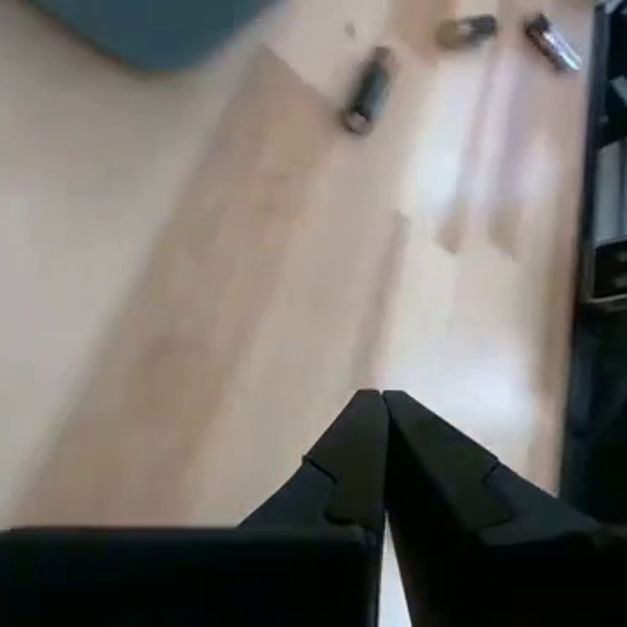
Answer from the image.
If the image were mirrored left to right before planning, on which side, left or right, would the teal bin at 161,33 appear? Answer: right
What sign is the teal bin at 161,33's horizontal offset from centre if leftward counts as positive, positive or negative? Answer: positive
